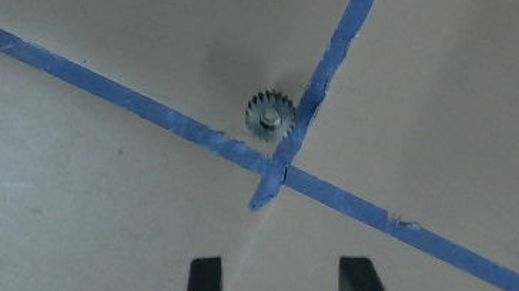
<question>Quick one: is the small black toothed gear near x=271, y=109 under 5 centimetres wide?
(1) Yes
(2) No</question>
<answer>(1) Yes</answer>
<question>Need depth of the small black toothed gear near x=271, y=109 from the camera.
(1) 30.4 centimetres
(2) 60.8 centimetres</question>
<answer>(1) 30.4 centimetres</answer>
